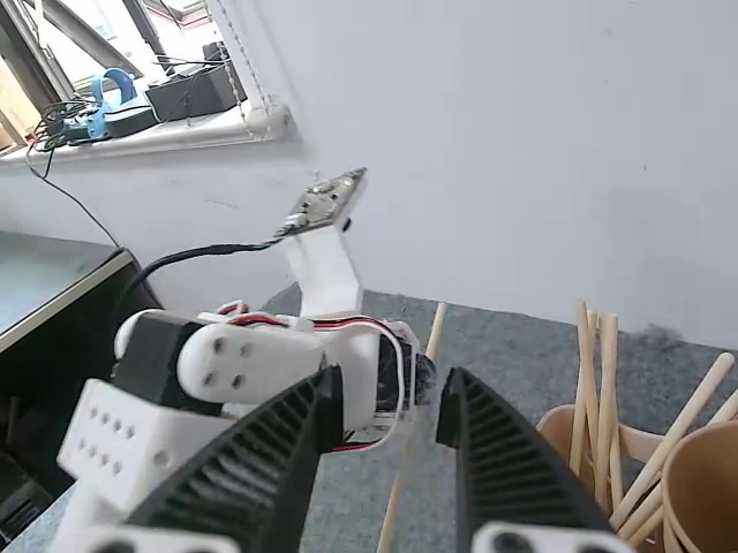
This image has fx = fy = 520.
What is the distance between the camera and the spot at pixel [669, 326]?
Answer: 490 millimetres
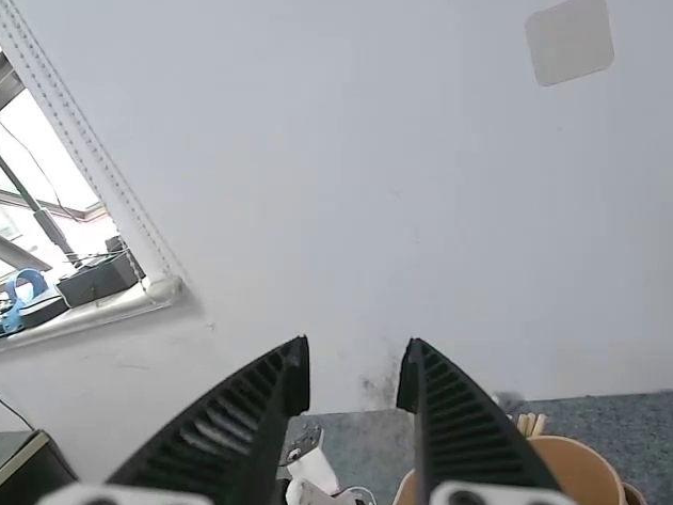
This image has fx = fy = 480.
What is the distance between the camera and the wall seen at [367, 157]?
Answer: 485 millimetres
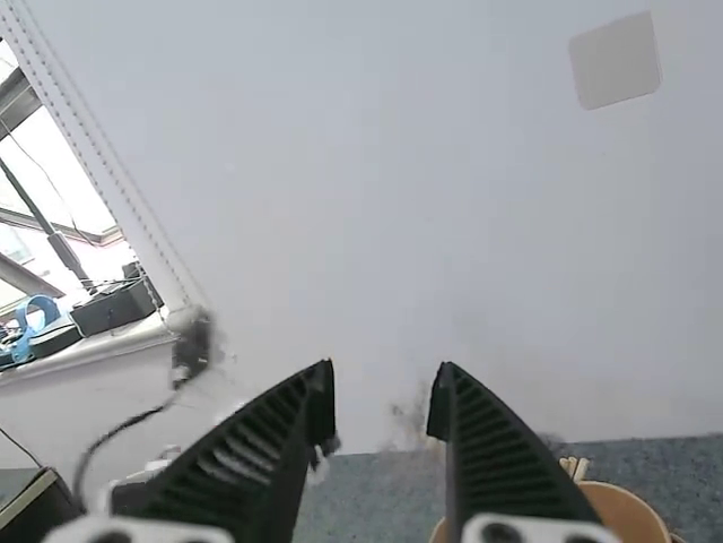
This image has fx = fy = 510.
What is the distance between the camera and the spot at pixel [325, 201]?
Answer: 528 millimetres
